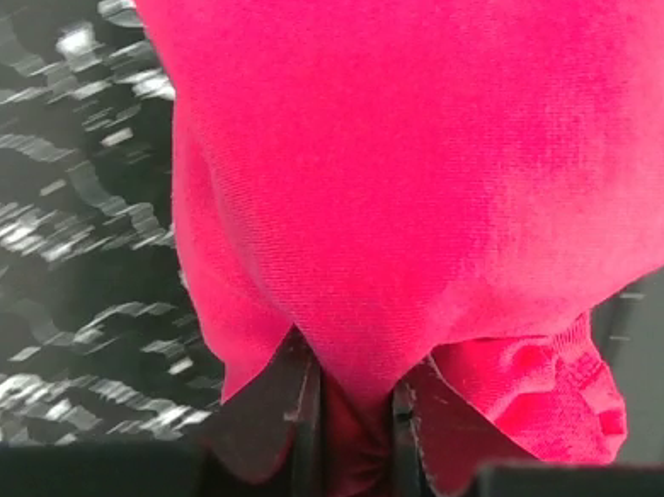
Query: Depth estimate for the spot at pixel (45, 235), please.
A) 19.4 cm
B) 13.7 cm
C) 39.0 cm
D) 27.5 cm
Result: C) 39.0 cm
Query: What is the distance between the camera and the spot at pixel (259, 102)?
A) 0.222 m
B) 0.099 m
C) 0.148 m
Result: B) 0.099 m
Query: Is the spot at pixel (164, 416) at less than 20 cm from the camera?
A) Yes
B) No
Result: B) No
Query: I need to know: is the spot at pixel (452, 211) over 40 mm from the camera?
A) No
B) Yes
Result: B) Yes
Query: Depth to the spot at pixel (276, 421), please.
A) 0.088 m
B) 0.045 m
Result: A) 0.088 m
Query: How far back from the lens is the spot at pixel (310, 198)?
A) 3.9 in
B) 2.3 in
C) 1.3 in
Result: A) 3.9 in
